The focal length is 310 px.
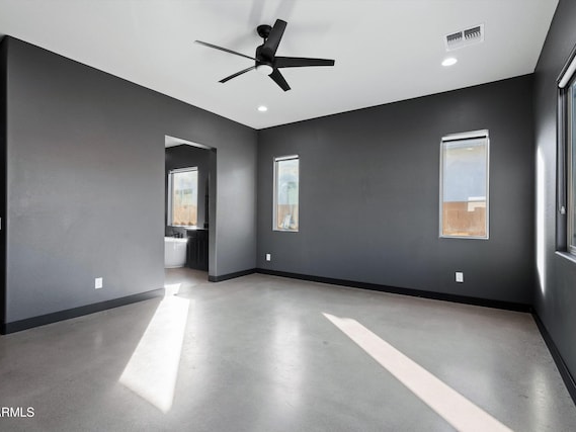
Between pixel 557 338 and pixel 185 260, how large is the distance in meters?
5.92

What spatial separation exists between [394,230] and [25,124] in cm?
446

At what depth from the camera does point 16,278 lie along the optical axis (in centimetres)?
290

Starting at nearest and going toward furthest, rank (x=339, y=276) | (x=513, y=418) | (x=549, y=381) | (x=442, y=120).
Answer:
(x=513, y=418)
(x=549, y=381)
(x=442, y=120)
(x=339, y=276)

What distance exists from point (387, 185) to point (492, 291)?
74.2 inches

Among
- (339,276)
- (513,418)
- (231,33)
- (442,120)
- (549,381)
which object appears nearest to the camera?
(513,418)

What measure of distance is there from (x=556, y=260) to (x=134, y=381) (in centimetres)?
325

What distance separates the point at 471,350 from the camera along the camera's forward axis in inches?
103

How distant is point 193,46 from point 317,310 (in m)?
3.11

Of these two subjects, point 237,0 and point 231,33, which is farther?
point 231,33

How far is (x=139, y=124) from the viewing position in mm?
3980

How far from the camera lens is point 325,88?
406 cm

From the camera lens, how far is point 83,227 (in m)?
3.40

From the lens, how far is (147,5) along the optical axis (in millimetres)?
2467

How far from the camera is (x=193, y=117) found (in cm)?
474

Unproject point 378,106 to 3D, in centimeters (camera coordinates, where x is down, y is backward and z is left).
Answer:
(-164, -468, -135)

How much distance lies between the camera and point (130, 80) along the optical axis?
3843mm

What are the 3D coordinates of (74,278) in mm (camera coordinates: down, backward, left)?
(668, -3305, 2276)

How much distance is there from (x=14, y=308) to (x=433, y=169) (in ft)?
16.2

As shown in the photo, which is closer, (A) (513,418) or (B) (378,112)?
(A) (513,418)

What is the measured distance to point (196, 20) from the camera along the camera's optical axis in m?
2.65

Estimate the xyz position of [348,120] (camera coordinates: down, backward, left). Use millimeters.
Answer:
(-1510, -4961, -961)
